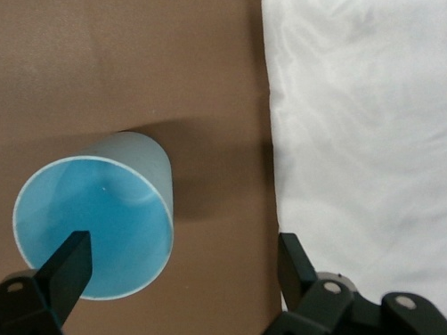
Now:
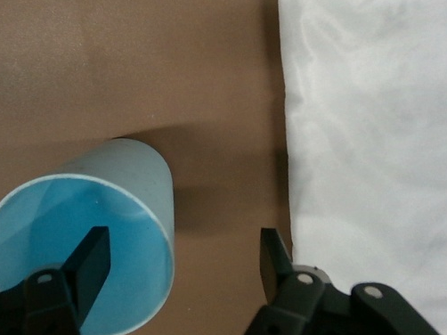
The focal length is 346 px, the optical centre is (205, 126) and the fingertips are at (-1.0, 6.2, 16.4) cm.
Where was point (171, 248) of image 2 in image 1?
[171, 225]
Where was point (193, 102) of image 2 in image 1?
[189, 99]
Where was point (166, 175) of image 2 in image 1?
[166, 164]
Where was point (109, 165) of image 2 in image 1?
[118, 151]
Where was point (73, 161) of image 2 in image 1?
[86, 149]
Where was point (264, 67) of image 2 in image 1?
[250, 67]
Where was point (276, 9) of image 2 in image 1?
[260, 17]
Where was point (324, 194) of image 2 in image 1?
[305, 179]
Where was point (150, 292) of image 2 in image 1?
[153, 260]
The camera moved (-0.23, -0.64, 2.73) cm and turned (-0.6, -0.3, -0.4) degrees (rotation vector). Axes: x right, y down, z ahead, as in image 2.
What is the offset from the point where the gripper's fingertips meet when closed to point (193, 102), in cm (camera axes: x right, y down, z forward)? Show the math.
Same point in image 1: (189, 99)
Lens distortion: small
Corrected for the turn = (189, 99) rotated by (0.6, 0.3, 0.4) degrees = (191, 95)
Shift in y = 95 − 102 = -7 px, too small to triangulate
Depth by eye ≈ 20.3 cm
Right of the camera = (x − centre x) × depth / focal length = (193 − 205) × 20.3 / 346 = -0.7 cm
Down from the camera = (y − centre y) × depth / focal length = (102 − 126) × 20.3 / 346 = -1.4 cm
Offset = (right, down, depth) − fingertips = (-0.7, -1.4, 20.3) − (-1.0, 6.2, 16.4) = (0.3, -7.6, 3.9) cm
Between the fingers? no
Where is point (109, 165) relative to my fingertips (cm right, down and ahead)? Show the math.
Same point in image 1: (118, 151)
Lens distortion: small
Corrected for the turn = (118, 151) rotated by (0.6, 0.3, 0.4) degrees = (120, 147)
Shift in y = 147 − 165 = -18 px
Pixels from centre = 147 − 126 = 21 px
Depth = (focal length × move down − pixels from centre × move ahead) / shift = (346 × (-0.64) − 21 × 2.73) / (-18) = (-221.44 − 57.33) / (-18) = -278.77 / (-18) = 15.5 cm
Right of the camera = (x − centre x) × depth / focal length = (109 − 205) × 15.5 / 346 = -4.3 cm
Down from the camera = (y − centre y) × depth / focal length = (165 − 126) × 15.5 / 346 = 1.7 cm
Offset = (right, down, depth) − fingertips = (-4.3, 1.7, 15.5) − (-1.0, 6.2, 16.4) = (-3.3, -4.5, -0.9) cm
Between the fingers? no
